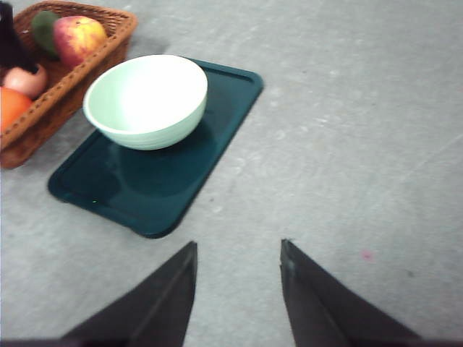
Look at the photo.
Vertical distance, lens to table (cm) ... 29.0
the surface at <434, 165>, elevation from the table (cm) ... 0.0
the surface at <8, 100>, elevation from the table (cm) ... 6.1
